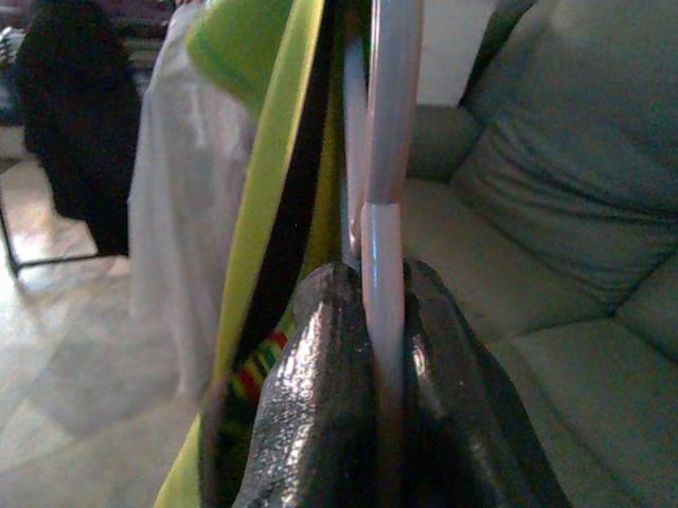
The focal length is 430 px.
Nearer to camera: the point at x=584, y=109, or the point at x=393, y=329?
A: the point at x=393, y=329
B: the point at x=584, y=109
A
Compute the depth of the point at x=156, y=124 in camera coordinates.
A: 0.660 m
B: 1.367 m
A
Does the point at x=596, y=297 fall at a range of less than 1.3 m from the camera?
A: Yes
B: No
A
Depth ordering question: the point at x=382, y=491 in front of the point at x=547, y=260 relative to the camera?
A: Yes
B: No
A
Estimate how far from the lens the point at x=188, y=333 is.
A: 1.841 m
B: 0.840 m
B
